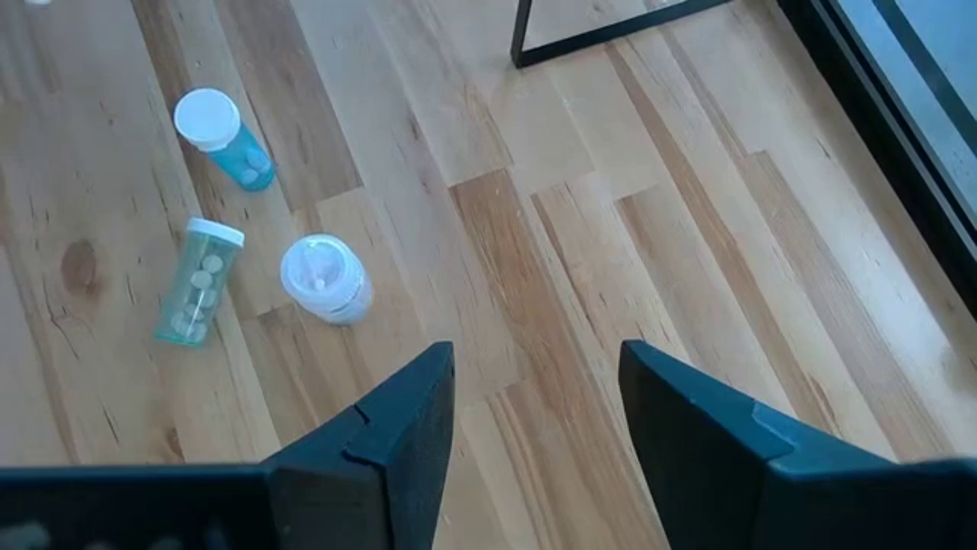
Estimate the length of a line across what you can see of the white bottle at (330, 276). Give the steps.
Real size: about 3.1 cm
Opposite edges: (302, 305), (353, 254)
Size in pixels = sqrt((353 - 302)^2 + (305 - 254)^2) = 72 px
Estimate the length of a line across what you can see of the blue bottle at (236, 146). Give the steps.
Real size: about 6.4 cm
Opposite edges: (185, 95), (271, 182)
Size in pixels = sqrt((271 - 185)^2 + (182 - 95)^2) = 122 px
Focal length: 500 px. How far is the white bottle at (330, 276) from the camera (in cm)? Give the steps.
Depth = focal length * real size / size in pixels = 500 * 3.1 / 72 = 21.5 cm
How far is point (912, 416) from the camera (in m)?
0.295
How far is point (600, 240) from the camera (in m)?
0.296
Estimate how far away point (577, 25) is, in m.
0.329
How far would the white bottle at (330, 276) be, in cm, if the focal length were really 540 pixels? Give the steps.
Depth = focal length * real size / size in pixels = 540 * 3.1 / 72 = 23.2 cm
